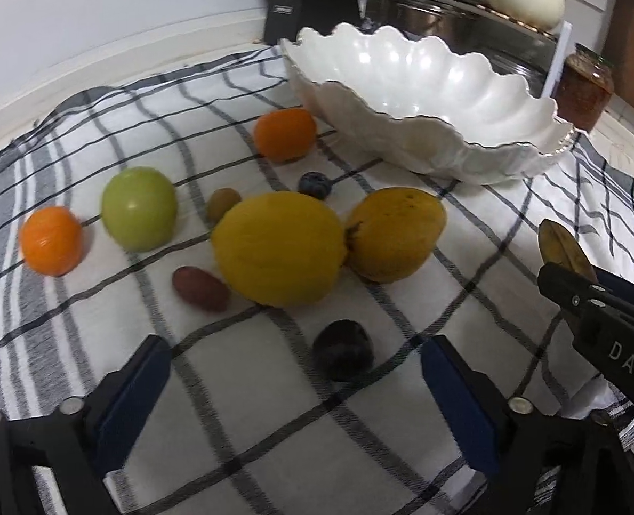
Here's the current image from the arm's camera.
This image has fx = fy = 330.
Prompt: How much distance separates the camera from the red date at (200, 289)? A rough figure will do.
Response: 0.15m from the camera.

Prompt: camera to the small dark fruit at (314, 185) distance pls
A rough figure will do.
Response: That's 0.21m.

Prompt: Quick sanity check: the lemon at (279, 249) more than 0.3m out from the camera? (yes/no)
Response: no

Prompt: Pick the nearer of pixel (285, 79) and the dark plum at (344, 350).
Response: The closer one is the dark plum at (344, 350).

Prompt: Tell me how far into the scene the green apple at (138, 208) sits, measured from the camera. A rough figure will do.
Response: Its depth is about 0.15m.

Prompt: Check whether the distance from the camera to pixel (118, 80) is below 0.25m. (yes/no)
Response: no

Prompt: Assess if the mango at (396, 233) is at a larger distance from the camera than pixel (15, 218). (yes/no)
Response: no

